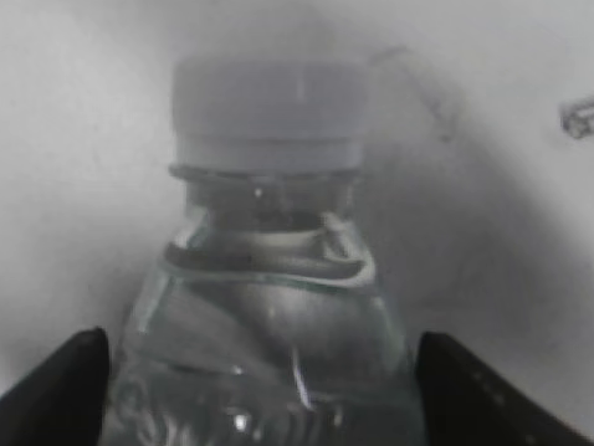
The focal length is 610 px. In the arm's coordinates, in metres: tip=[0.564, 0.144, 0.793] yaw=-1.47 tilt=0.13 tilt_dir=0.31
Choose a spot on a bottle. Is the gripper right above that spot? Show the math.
Bottle: at (262, 388)
Going straight down, the gripper lands at: (261, 392)
Gap right in the image ≈ 0.000 m
Gap up in the image ≈ 0.011 m
Image right, in the arm's axes = (cos(yaw), sin(yaw)) = (cos(-1.47), sin(-1.47)) = (0.101, -0.995)
Image up, in the arm's axes = (-sin(yaw), cos(yaw)) = (0.995, 0.101)
Move = gap right · image right + gap up · image up = 0.000 · (0.101, -0.995) + 0.011 · (0.995, 0.101) = (0.011, 0.001) m
New position = tip + move = (0.564, 0.144) + (0.011, 0.001) = (0.575, 0.145) m
Length of the move = √(0.011² + 0.001²) = 0.011 m
Lined up (within 0.02 m)? 0.011 < 0.02, so yes
